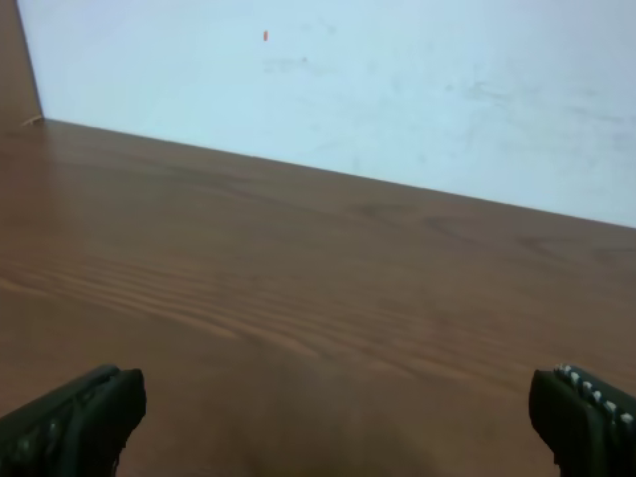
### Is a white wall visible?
yes

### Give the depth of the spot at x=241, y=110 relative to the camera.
The depth at the spot at x=241, y=110 is 61.2 centimeters.

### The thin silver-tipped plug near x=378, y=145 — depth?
I'd need a view that shows the thin silver-tipped plug, and this one doesn't.

